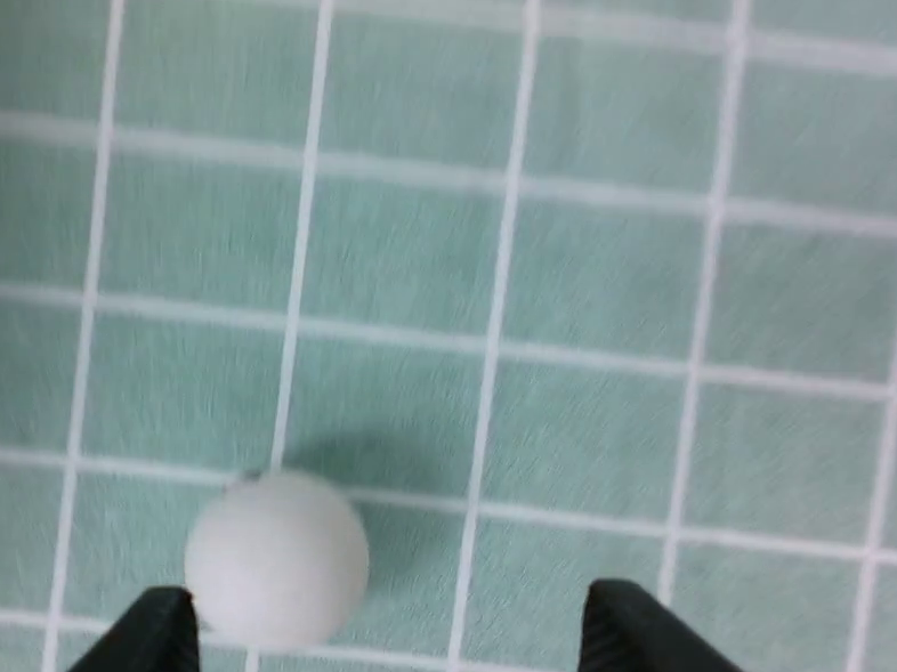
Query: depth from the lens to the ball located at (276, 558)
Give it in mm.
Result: 218 millimetres.
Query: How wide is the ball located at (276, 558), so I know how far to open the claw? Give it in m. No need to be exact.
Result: 0.04 metres.
